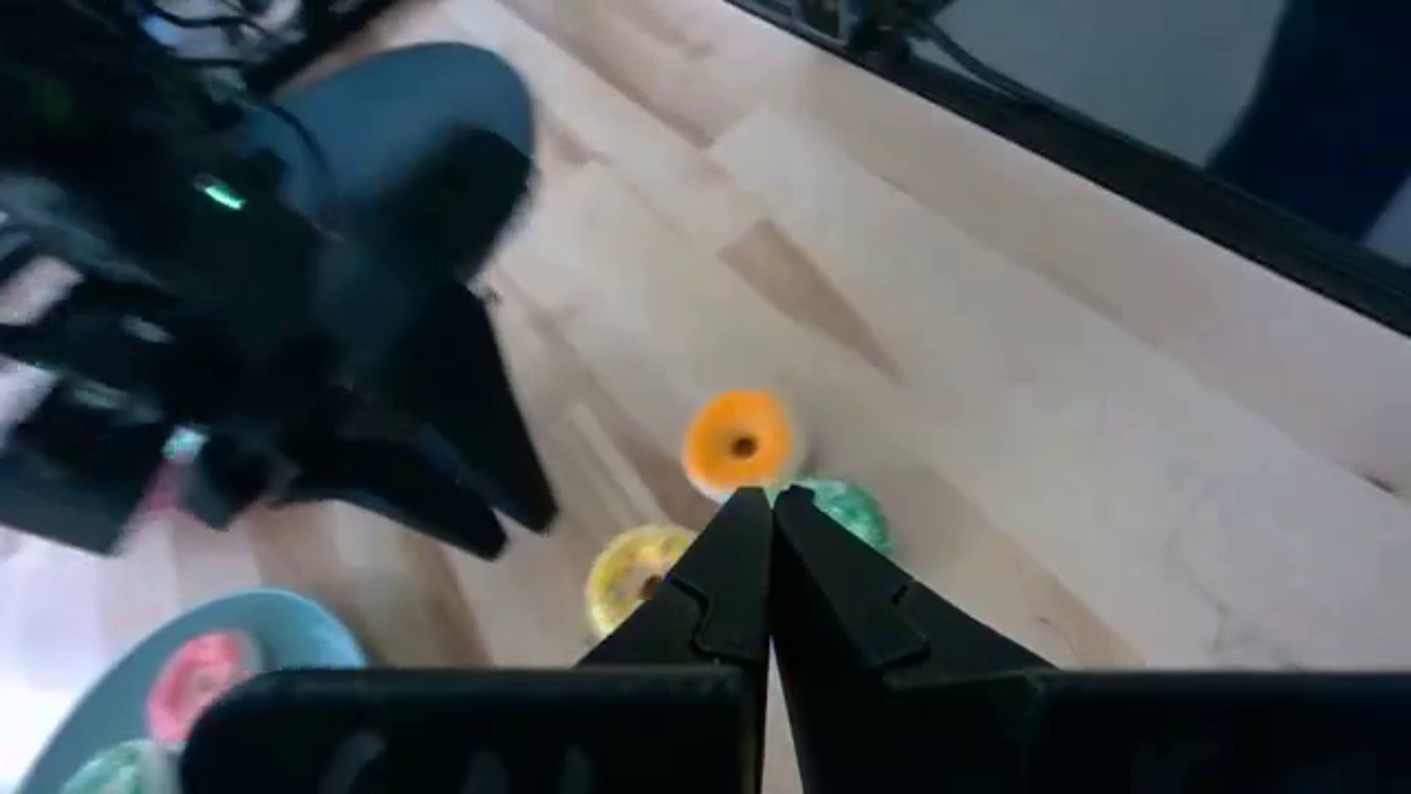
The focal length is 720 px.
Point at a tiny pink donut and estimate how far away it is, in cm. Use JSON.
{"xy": [212, 662], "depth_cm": 29.7}
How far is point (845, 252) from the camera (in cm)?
32.5
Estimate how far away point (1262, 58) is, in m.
0.305
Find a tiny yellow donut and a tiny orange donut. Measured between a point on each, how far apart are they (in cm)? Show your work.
Tiny yellow donut: pixel (633, 563), depth ≈ 26.2 cm
Tiny orange donut: pixel (741, 453), depth ≈ 27.6 cm
Gap in the image plane ≈ 5.6 cm
Depth gap = 27.6 - 26.2 = 1.4 cm
Total distance = √(gap in the image plane² + depth gap²) = √(5.6² + 1.4²) = 5.8 cm
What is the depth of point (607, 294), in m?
0.362
